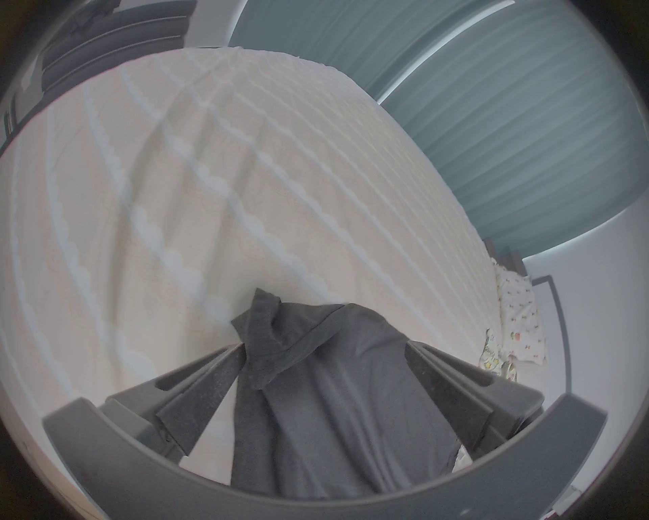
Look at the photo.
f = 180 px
> Out of the spot at pixel (482, 297) and the spot at pixel (452, 150), which one is the farther away? Return JSON.
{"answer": "spot at pixel (452, 150)"}
> Estimate how far from the lens the spot at pixel (474, 343) is. Use centimetres. Return JSON.
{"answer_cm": 37.5}
> what is distance of the spot at pixel (473, 283) to the camera
Use centimetres. Return JSON.
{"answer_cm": 50.7}
> From where this photo was taken, how far away is the spot at pixel (256, 380) (centimetres)? Return JSON.
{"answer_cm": 10.9}
> Work out how far the spot at pixel (256, 380) is from the spot at pixel (473, 283). Use centimetres. Return JSON.
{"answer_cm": 70.9}
> Tell me how far it is between the spot at pixel (471, 176) and the spot at pixel (167, 293). Use centimetres. Return JSON.
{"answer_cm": 159.3}
